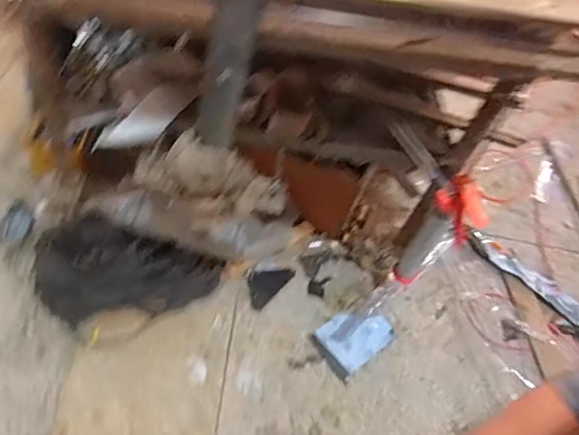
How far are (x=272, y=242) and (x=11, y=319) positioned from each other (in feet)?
2.843

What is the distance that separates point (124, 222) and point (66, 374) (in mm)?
492

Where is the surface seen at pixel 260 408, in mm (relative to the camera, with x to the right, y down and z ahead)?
(-89, 514, 1378)

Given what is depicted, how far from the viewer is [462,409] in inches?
61.68

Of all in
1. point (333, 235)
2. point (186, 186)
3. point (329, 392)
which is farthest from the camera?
point (333, 235)

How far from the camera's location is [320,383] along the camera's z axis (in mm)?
1471

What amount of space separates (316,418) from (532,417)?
107.4 centimetres

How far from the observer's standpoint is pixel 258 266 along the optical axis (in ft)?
5.645

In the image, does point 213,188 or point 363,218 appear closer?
point 213,188

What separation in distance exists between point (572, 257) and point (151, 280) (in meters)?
1.548

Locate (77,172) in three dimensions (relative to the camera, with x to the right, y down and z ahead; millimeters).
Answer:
(-684, -144, 1498)

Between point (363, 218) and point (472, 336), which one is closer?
point (472, 336)

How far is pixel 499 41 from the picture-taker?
3.204 ft

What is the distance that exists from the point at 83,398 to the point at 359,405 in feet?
2.498

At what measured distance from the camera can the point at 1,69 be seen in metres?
1.819

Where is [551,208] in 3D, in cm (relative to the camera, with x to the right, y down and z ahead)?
(103.1, -4.4, 225.5)

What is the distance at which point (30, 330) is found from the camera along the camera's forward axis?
134.7 centimetres

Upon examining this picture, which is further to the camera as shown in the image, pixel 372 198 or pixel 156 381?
pixel 372 198

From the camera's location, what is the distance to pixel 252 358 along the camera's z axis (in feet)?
4.781

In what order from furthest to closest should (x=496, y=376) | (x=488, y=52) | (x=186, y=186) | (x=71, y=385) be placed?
(x=496, y=376)
(x=71, y=385)
(x=186, y=186)
(x=488, y=52)

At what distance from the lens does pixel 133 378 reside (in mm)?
1356

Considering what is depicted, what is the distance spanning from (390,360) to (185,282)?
66.4 cm

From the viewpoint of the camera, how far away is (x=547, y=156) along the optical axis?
8.157ft
